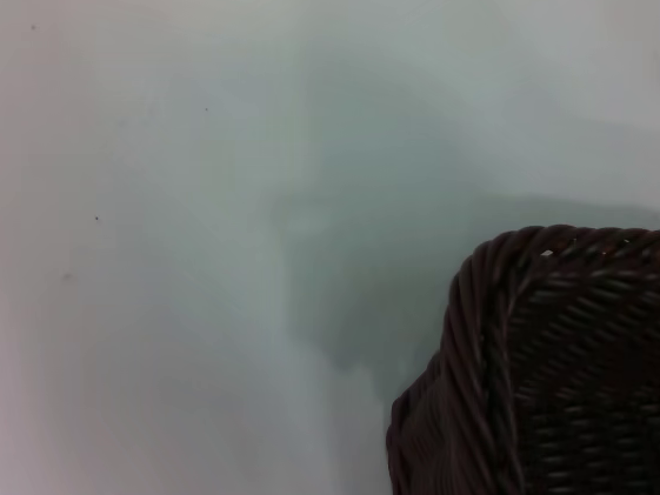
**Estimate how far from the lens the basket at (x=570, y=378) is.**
29.4 cm, roughly.

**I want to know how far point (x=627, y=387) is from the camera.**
Point (x=627, y=387) sits about 30.3 cm away.

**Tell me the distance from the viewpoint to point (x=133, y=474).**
I'd say 24.3 cm.

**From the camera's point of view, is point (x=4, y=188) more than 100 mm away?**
Yes

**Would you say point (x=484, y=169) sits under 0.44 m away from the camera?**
Yes

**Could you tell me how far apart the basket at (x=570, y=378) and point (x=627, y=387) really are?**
Just about 2.9 cm.

